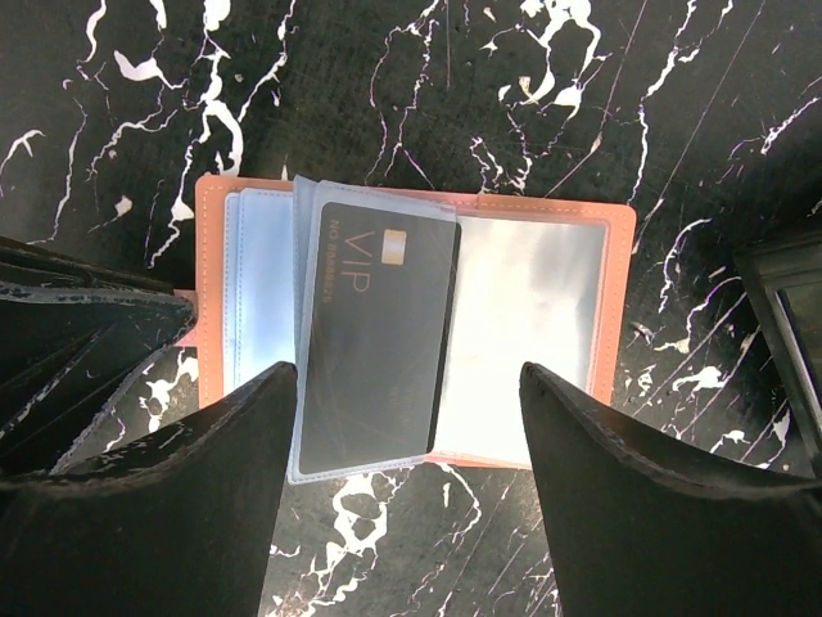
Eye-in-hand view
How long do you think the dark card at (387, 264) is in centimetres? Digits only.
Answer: 8.2
